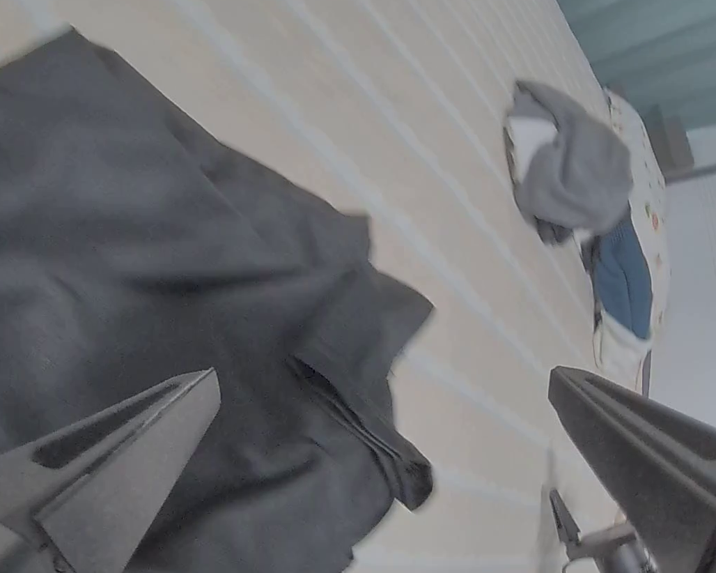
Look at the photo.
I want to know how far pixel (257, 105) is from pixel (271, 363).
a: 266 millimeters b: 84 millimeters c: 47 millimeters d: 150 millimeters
d
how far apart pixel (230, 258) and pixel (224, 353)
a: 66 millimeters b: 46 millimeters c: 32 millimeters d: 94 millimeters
b
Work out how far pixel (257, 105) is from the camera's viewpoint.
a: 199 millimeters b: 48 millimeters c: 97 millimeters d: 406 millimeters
a
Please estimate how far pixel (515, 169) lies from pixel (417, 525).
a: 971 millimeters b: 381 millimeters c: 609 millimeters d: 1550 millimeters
b
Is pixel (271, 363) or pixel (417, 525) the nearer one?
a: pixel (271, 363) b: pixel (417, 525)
a
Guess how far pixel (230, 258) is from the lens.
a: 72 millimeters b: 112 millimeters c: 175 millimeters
c
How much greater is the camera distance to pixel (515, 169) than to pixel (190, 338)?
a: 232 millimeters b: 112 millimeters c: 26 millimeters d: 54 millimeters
a
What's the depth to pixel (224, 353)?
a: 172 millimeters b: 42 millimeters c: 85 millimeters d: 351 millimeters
a
